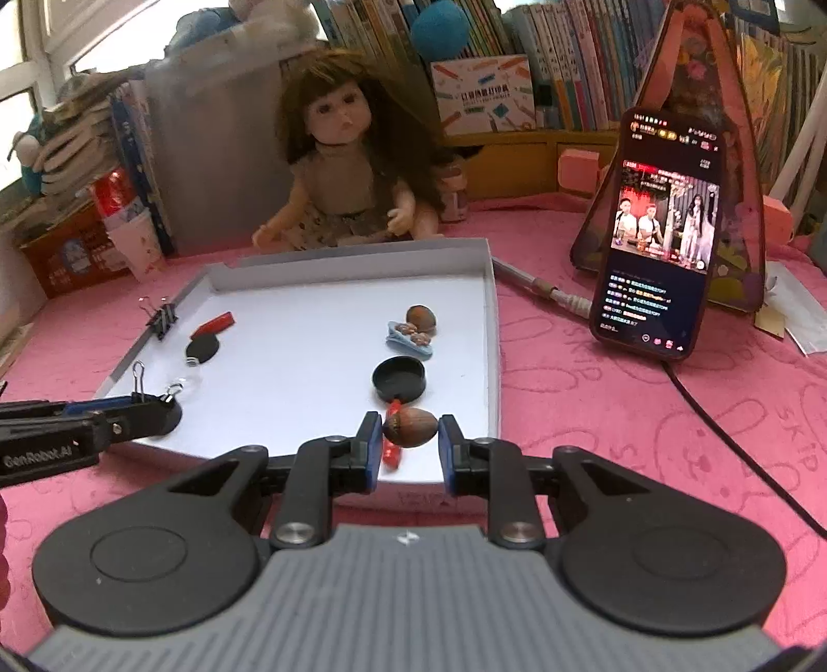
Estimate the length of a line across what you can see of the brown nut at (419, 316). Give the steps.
True span ~ 2.4 cm
Edges: (409, 308), (434, 329)
Apparent span = sqrt((434 - 409)**2 + (329 - 308)**2) = 33 px
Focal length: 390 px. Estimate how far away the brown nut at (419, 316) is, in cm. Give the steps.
Distance = focal length * true span / apparent span = 390 * 2.4 / 33 = 28.4 cm
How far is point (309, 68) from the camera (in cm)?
30.3
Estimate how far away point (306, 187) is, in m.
0.41
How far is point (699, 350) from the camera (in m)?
0.23
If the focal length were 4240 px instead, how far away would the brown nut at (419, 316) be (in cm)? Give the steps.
Distance = focal length * true span / apparent span = 4240 * 2.4 / 33 = 308.4 cm
